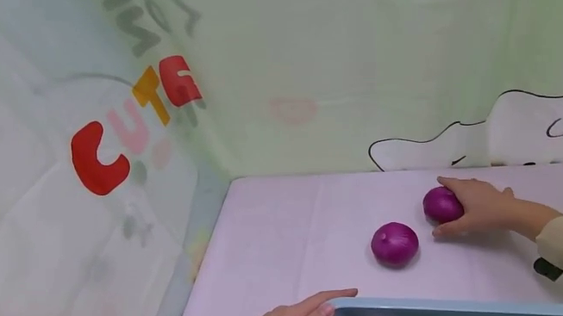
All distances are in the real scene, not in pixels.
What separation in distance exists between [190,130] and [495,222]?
1.734 feet

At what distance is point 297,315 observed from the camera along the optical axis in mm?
453

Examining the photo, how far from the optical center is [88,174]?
528 millimetres

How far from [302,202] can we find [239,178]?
0.577 feet

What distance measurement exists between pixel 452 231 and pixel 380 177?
0.204m

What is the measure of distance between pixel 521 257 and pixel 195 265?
0.537 metres

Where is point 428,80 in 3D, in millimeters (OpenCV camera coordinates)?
(218, -128, 601)

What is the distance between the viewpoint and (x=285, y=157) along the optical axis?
2.746ft

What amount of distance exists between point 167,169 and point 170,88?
15.1cm

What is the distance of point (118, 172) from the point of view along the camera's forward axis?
0.572 meters

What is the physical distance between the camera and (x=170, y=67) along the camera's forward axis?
67.8cm

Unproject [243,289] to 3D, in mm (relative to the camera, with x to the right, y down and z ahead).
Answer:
(-65, 247, 704)

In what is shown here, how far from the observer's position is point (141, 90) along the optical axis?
0.625 meters

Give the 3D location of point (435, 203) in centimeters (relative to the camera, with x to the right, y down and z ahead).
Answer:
(25.6, 8.3, 67.9)

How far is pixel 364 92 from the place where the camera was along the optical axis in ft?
2.127

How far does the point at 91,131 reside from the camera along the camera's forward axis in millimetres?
530

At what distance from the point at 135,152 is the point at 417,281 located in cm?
47.5

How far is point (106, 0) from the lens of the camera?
21.92 inches
